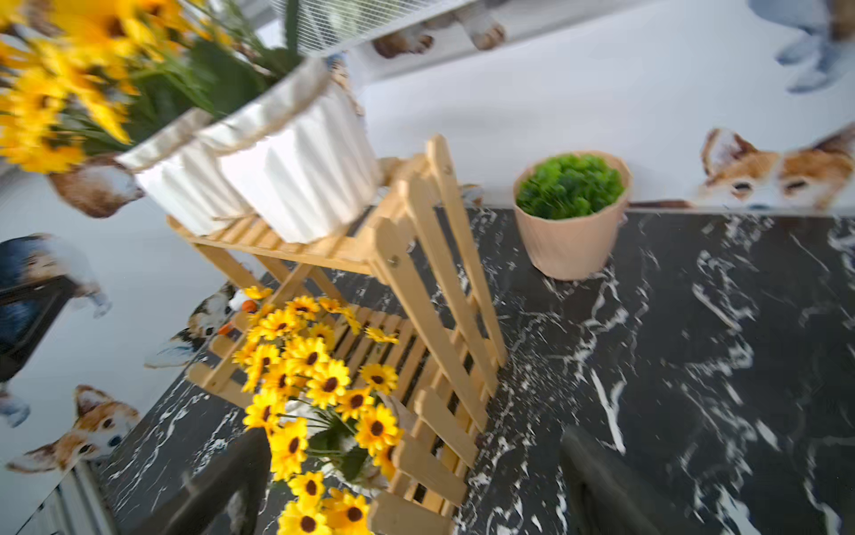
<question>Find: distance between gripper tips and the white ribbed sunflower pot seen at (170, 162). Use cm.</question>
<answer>27.9 cm.</answer>
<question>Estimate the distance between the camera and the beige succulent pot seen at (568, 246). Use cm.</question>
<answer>37.4 cm.</answer>
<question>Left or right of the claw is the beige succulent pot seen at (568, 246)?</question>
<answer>Right.</answer>
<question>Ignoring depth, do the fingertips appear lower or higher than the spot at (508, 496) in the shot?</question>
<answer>Higher.</answer>
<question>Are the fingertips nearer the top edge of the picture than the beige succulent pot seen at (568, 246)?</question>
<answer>No.</answer>
